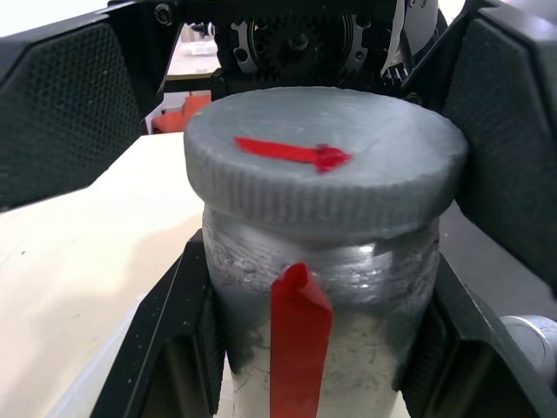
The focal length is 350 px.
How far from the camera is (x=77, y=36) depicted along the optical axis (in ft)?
0.199

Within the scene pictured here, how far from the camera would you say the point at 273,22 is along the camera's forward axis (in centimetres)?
10.2

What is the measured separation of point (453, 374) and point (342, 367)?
2.0cm

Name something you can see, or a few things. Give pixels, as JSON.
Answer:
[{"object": "jar", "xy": [322, 297]}, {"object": "grey lid", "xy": [324, 157]}]

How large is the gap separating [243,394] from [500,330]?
0.052 metres

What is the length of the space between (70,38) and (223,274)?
0.050m

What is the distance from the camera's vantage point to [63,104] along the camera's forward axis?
6.1 cm

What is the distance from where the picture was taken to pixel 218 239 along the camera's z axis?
60 mm

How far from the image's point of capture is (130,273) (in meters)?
0.334

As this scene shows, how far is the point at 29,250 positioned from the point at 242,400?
40.7 cm

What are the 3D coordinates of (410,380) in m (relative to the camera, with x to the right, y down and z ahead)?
(0.028, 0.036, 0.071)

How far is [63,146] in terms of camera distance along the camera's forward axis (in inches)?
2.48

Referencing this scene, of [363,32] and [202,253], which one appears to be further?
[363,32]

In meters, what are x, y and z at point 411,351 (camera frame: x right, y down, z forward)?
(0.026, 0.029, 0.067)

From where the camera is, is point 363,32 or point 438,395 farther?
point 363,32

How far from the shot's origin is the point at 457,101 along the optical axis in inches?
2.57

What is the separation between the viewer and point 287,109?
67 mm

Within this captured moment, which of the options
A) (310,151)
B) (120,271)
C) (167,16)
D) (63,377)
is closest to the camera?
(310,151)
